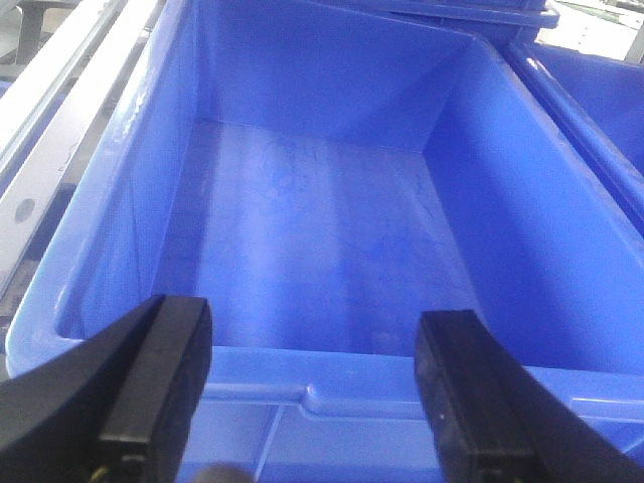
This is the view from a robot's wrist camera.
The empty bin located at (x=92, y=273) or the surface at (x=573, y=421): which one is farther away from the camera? The empty bin located at (x=92, y=273)
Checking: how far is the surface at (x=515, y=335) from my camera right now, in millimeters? 438 millimeters
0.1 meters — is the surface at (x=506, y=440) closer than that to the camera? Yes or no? Yes
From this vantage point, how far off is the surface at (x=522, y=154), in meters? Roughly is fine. 0.47 meters
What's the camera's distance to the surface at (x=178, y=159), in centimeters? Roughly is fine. 53 centimeters
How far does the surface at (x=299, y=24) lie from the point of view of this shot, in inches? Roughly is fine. 23 inches
